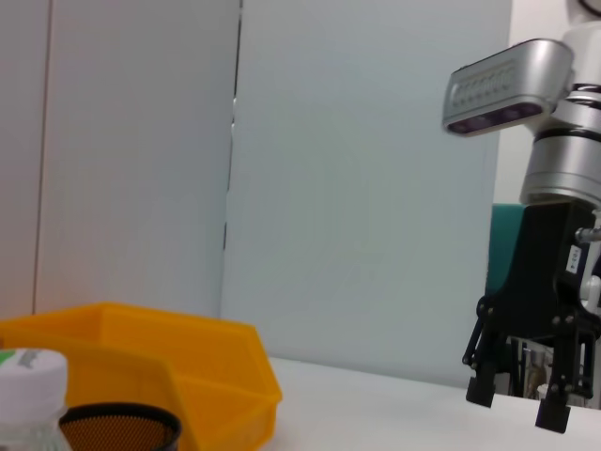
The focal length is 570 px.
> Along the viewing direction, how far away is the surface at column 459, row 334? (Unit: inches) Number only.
31.7
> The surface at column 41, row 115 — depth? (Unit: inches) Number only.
20.4
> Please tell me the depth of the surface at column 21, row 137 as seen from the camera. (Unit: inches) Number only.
19.6
